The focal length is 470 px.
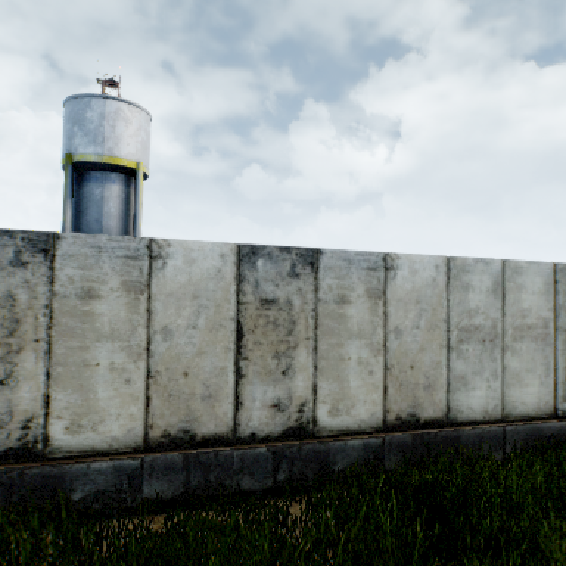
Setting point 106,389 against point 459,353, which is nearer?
point 106,389

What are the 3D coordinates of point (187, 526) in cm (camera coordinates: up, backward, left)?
(-294, -575, 113)

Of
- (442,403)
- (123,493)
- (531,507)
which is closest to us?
(531,507)

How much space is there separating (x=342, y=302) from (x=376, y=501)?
297cm

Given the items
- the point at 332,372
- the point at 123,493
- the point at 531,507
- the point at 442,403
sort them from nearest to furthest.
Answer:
the point at 531,507 < the point at 123,493 < the point at 332,372 < the point at 442,403

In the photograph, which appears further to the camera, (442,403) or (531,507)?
(442,403)

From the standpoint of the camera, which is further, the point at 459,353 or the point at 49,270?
the point at 459,353

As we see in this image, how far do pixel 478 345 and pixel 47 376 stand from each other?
6.78m

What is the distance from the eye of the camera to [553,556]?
4.77m

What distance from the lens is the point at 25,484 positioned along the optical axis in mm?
6141

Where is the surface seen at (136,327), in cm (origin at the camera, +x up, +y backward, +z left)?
(-62, -661, 200)

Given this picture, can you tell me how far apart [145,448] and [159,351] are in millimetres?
1336

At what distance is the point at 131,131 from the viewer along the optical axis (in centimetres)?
2379

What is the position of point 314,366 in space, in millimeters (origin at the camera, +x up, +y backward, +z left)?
(-1299, -7318, -504)

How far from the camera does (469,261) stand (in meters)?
8.20

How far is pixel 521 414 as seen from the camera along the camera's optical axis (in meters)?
8.41

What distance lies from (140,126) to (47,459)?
21.1 metres

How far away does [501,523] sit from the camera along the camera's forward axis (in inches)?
202

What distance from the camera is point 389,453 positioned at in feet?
24.9

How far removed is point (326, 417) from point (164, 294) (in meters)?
3.11

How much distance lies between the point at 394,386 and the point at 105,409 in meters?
4.39

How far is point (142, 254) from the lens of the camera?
6.66 meters

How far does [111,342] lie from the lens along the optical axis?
21.4 ft
